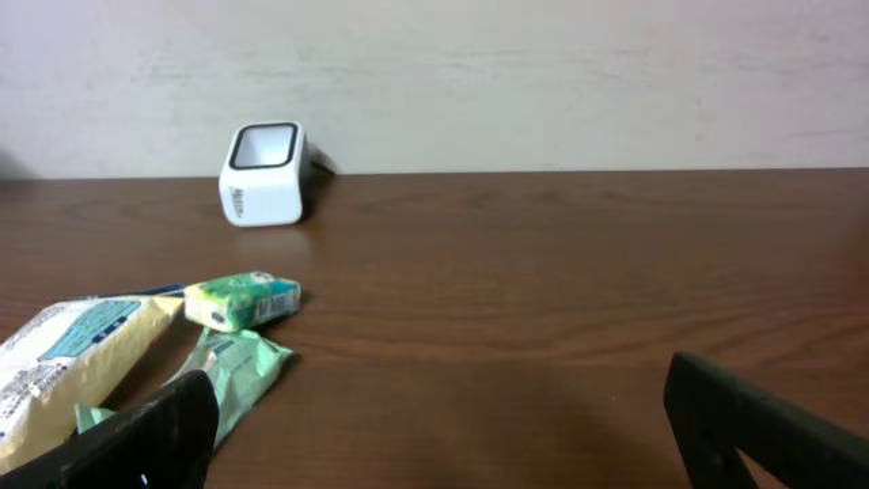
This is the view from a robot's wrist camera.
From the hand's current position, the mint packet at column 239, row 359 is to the left.
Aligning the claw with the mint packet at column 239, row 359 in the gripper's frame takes 13 centimetres left and 12 centimetres down.
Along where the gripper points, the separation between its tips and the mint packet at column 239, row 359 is 16 centimetres.
